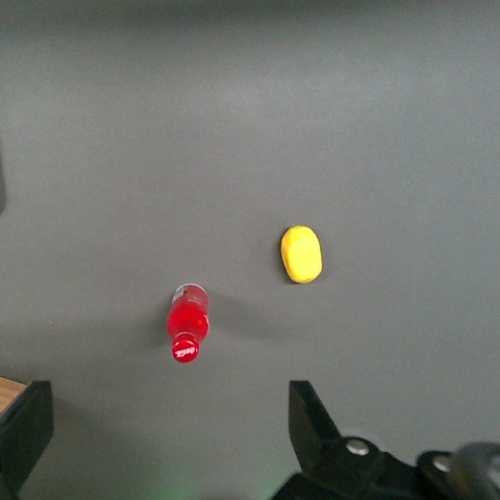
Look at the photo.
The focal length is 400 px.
forward end effector travel left to the bottle: 30 cm
